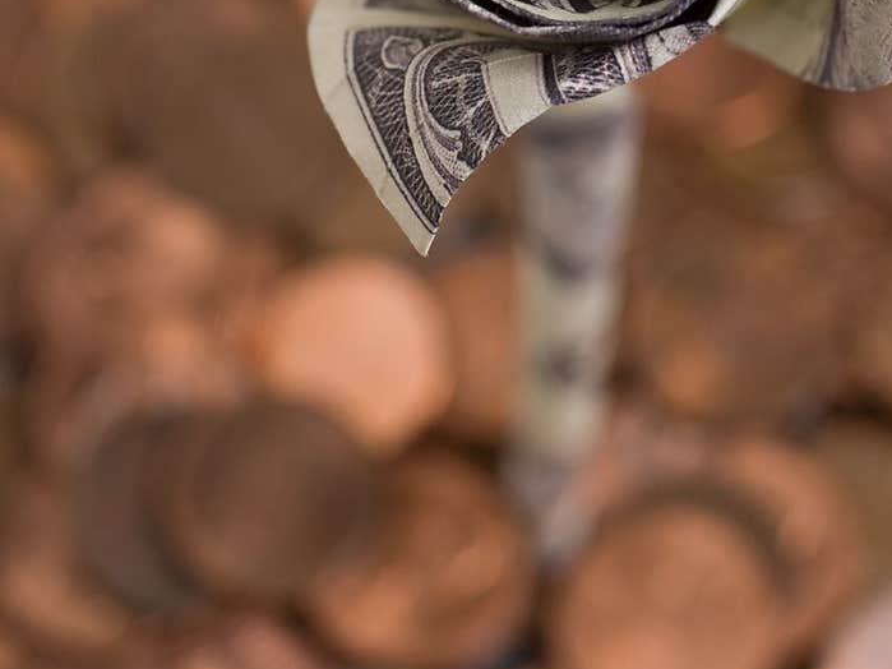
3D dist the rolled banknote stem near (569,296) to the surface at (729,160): 0.067 m
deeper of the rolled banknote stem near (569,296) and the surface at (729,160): The surface at (729,160)
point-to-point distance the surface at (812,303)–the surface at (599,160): 0.087 m
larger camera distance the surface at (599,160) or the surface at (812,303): The surface at (812,303)
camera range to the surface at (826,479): 0.285 m
